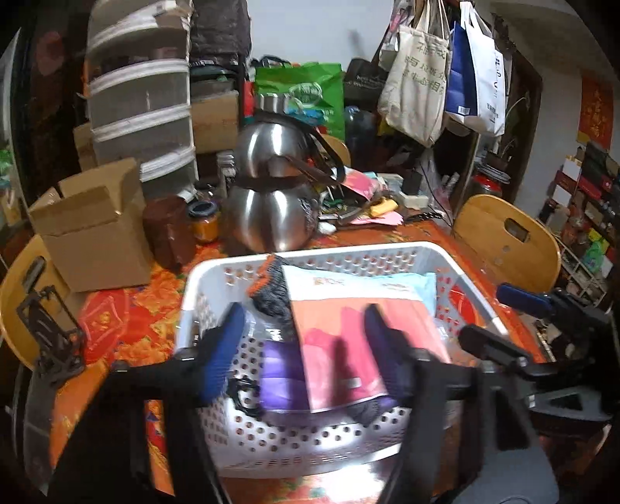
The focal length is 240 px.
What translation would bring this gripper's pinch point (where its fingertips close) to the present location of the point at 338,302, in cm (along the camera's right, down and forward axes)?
(2.6, 0.7, 3.9)

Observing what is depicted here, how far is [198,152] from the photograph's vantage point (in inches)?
30.48

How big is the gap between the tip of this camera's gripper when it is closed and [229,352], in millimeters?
50

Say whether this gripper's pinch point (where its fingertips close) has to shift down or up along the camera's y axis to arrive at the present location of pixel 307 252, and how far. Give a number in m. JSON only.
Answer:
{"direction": "up", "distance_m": 0.027}

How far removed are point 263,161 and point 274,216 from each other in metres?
0.084

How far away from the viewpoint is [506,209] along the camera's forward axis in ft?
1.723

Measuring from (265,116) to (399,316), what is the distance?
0.305 meters

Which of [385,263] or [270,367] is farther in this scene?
[385,263]

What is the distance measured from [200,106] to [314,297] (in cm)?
80.9

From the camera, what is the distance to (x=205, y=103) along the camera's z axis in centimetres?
67.0

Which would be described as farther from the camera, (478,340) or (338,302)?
(338,302)

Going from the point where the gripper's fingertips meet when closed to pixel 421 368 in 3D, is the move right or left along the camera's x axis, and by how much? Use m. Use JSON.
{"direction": "right", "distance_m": 0.042}

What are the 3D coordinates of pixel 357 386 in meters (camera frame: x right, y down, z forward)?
(0.033, 0.086, 0.124)

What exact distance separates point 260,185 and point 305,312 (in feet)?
0.771

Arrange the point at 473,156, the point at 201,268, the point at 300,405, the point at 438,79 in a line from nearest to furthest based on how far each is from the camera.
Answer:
the point at 300,405 → the point at 201,268 → the point at 438,79 → the point at 473,156

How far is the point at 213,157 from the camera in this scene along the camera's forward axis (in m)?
0.800

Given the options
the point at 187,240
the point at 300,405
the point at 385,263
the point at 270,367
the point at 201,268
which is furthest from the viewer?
the point at 187,240

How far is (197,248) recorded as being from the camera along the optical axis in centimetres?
44.6

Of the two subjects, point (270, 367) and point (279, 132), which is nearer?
point (270, 367)

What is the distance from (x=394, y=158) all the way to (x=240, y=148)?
0.748 meters

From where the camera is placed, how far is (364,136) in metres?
0.988

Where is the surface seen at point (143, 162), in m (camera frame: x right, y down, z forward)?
(-0.303, -0.158, 0.361)

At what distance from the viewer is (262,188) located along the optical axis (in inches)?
13.43

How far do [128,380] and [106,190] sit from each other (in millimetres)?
299

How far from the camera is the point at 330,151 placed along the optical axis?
0.351 m

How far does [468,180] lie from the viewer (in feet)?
5.675

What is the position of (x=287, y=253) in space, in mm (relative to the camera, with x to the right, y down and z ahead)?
(-16, 9, 260)
